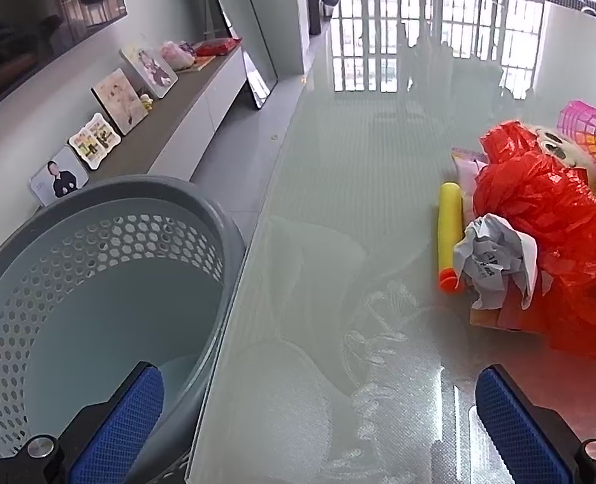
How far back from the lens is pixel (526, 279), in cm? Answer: 12.3 cm.
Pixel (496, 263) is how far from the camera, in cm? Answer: 13.4 cm.
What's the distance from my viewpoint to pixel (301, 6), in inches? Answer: 83.0 in.
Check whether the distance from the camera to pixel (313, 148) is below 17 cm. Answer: No.
